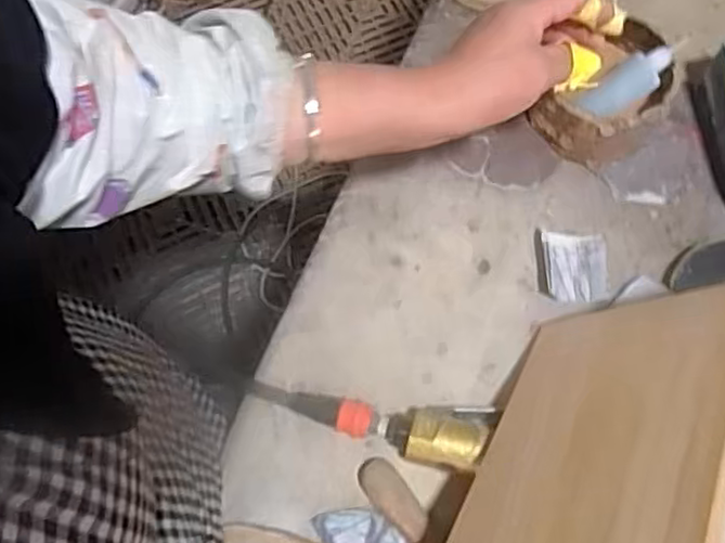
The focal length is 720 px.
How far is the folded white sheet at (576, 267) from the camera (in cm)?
60.1
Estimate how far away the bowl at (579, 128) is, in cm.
63.1
